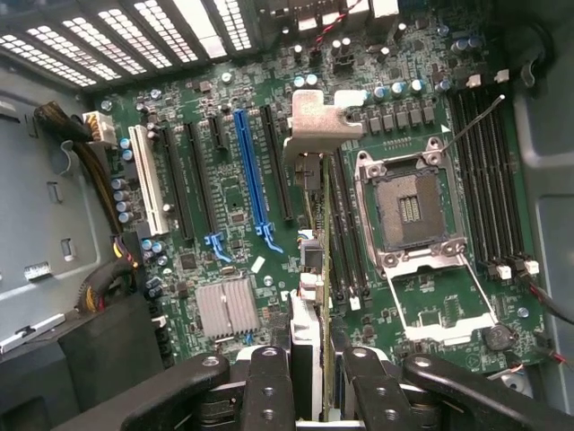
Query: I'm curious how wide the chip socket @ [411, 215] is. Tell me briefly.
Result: The width of the chip socket @ [411, 215] is 1.9 inches.
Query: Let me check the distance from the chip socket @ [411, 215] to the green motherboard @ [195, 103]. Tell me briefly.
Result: distance from the chip socket @ [411, 215] to the green motherboard @ [195, 103] is roughly 7.6 inches
